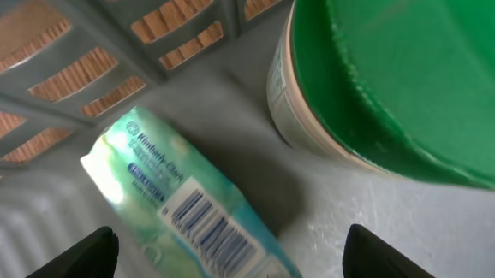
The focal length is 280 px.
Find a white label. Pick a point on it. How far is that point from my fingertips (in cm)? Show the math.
Where the fingertips would meet: pixel (219, 243), depth ~ 9.5 cm
White label: pixel (229, 251), depth ~ 8.1 cm
Forward = object depth - fingertip depth = 8.1 - 9.5 = -1.4 cm
Right of the fingertips ~ 0.3 cm
Down from the fingertips ~ -0.2 cm
Straight-line distance = sqrt(forward**2 + right**2 + down**2) = sqrt((-1.4)**2 + 0.3**2 + (-0.2)**2) = 1.4 cm
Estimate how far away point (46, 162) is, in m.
0.123
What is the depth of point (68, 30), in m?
0.067
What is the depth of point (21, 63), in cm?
6.9
